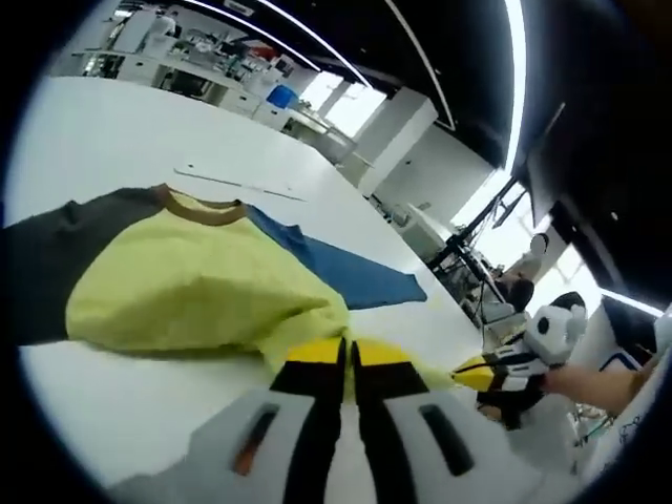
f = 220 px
Checking: how far is point x=254, y=392 from point x=269, y=382?
(A) 4.3 inches
(B) 2.5 inches
(C) 7.5 inches
(D) 13.2 inches
A
Checking: how far is point x=330, y=130 from point x=286, y=120?
(A) 24.7 inches
(B) 54.2 inches
(C) 11.2 inches
(D) 119.2 inches
A
Checking: how far is point x=499, y=289 from point x=352, y=252?
(A) 24.9 inches
(B) 107.4 inches
(C) 66.0 inches
(D) 40.5 inches
A
From the camera, how far is point x=381, y=351?
(A) 2.0 inches
(B) 7.8 inches
(C) 15.3 inches
(D) 4.0 inches
D
How much deeper does point x=499, y=289 sit in the image than point x=269, y=382?
(A) 11.7 inches
(B) 20.9 inches
B
Does point x=330, y=130 or point x=254, y=392 sit farther from the camera?
(A) point x=254, y=392
(B) point x=330, y=130
B
Compute the depth of point x=352, y=252 in camera coordinates.
(A) 17.6 inches
(B) 9.0 inches
A
